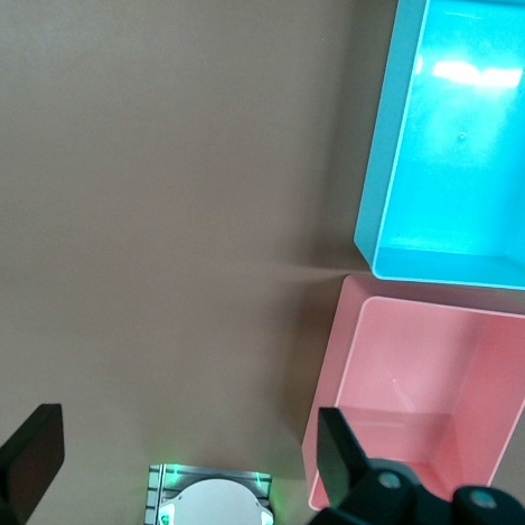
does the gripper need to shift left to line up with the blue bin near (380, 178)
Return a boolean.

False

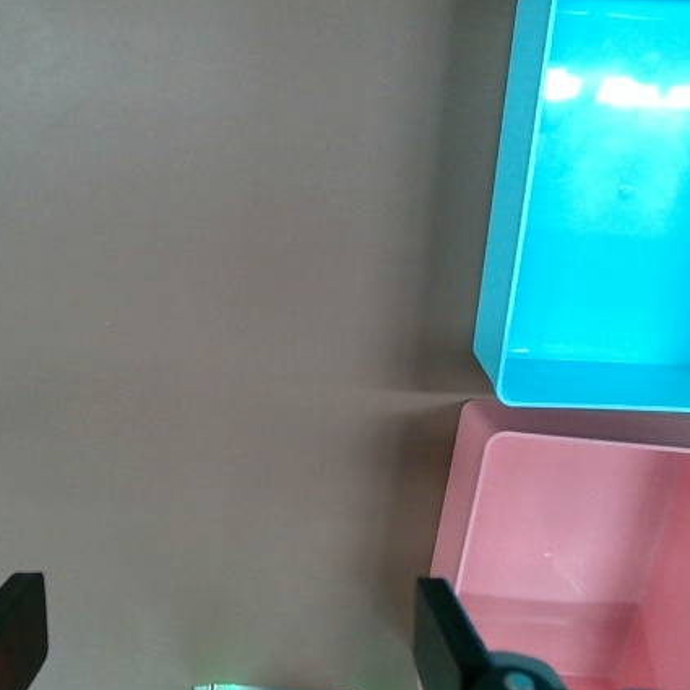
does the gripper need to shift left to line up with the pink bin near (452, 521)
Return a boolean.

False

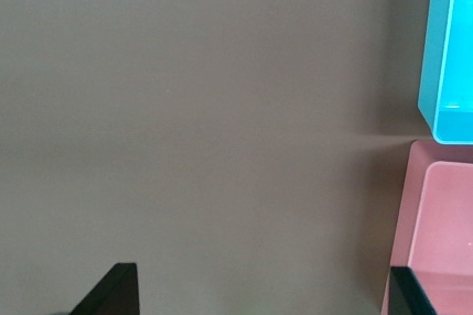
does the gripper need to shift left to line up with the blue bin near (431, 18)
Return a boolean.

False

